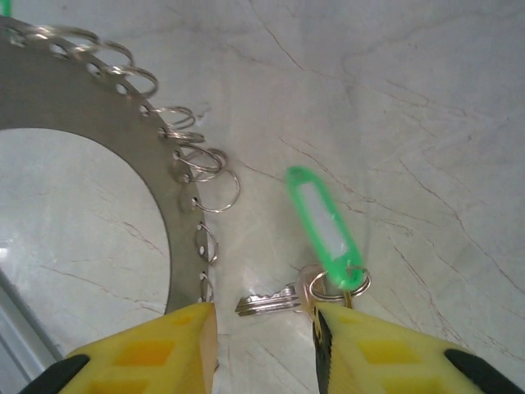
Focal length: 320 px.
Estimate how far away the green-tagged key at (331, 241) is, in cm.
12.9
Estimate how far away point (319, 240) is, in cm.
12.4
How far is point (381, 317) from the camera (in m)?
0.12
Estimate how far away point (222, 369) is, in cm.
14.9
